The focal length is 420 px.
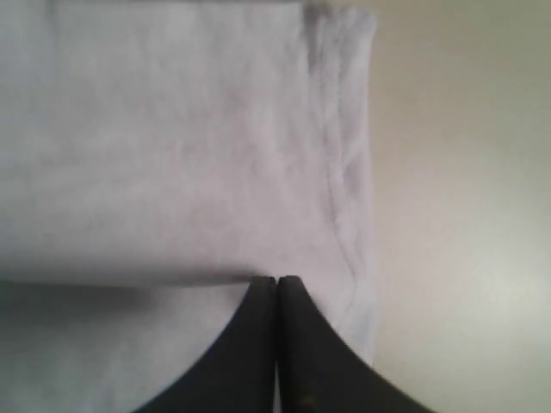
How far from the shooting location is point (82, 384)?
130 mm

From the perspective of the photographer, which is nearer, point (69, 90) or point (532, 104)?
point (69, 90)

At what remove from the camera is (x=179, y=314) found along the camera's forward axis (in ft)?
0.46

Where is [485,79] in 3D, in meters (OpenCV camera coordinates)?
(0.098, -0.051, 0.199)

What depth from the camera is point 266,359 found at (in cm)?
7.8

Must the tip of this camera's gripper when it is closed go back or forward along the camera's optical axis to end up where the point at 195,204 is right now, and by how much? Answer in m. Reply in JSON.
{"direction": "forward", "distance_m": 0.022}

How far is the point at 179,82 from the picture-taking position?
0.14 metres

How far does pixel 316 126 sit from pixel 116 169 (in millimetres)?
73

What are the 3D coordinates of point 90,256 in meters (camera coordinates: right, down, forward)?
(-0.055, 0.020, 0.129)

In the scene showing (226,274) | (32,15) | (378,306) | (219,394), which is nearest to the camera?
(219,394)

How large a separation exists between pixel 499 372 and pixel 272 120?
168mm

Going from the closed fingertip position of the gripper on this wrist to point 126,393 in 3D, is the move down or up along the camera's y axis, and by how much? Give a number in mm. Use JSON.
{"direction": "down", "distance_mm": 31}

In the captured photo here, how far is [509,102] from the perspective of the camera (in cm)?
20.7

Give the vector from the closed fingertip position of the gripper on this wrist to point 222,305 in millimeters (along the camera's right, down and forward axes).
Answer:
(-20, 7, 27)

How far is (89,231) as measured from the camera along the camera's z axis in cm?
12.8

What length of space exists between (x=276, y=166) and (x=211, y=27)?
0.05 meters

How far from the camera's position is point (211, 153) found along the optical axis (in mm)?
143

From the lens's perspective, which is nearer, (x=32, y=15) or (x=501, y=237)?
(x=32, y=15)

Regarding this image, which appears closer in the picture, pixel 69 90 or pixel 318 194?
pixel 69 90

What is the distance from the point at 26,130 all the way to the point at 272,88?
0.257ft

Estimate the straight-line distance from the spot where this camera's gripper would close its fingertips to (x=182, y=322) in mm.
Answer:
40

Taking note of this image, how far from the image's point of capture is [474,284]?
20.0 cm

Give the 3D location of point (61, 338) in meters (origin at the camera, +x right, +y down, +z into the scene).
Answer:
(-0.063, 0.044, 0.127)

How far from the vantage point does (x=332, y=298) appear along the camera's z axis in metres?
0.17

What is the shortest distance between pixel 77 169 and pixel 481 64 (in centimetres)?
17.7

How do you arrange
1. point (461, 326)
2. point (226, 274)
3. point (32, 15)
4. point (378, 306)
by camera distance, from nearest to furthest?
point (32, 15), point (226, 274), point (378, 306), point (461, 326)

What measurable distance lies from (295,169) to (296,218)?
19 millimetres
